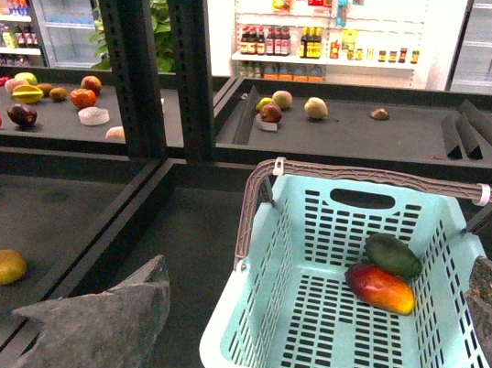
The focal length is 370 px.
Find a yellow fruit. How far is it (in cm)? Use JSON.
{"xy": [9, 266], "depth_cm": 62.7}
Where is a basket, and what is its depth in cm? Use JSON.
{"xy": [290, 337], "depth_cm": 56.0}
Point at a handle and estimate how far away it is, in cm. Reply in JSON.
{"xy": [474, 192], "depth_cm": 37.7}
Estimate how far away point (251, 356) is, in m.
0.448
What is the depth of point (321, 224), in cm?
65.3
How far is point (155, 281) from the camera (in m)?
0.091
